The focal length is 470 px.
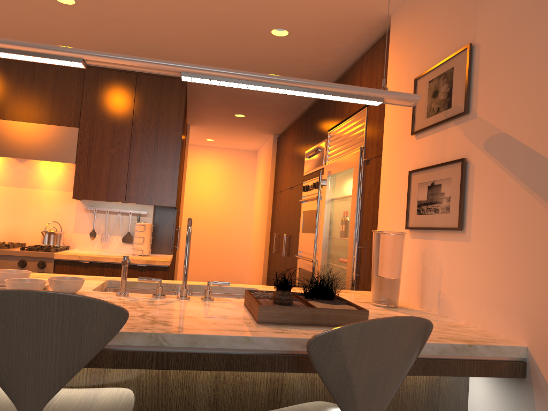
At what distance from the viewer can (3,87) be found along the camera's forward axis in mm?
4057

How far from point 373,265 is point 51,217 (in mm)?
3309

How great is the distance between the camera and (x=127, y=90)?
4.24 meters

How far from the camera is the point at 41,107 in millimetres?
4104

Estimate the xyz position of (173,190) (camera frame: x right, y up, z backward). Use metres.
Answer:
(-0.90, 0.13, -4.28)

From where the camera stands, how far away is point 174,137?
430cm

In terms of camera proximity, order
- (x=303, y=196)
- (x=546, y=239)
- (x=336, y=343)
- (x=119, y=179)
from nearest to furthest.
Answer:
1. (x=336, y=343)
2. (x=546, y=239)
3. (x=119, y=179)
4. (x=303, y=196)

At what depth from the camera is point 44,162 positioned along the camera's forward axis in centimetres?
438

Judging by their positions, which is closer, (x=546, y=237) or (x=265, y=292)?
(x=546, y=237)

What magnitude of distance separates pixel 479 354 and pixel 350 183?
2086mm

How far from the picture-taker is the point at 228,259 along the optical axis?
8.16 meters

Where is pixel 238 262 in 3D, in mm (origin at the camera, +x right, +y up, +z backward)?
(-614, -984, -8191)

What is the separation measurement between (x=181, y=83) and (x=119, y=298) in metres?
2.90

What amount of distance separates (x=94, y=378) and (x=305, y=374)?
28.5 inches

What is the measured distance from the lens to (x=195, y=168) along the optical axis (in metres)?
8.12

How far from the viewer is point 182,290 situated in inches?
77.5

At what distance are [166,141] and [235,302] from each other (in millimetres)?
2622

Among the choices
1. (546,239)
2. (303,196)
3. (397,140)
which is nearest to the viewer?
(546,239)

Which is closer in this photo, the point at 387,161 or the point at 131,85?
the point at 387,161

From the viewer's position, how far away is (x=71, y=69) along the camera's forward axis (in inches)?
164

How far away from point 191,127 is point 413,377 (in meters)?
5.44

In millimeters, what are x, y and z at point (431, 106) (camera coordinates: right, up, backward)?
(752, 473, -2273)

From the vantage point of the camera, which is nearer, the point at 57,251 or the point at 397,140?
the point at 397,140
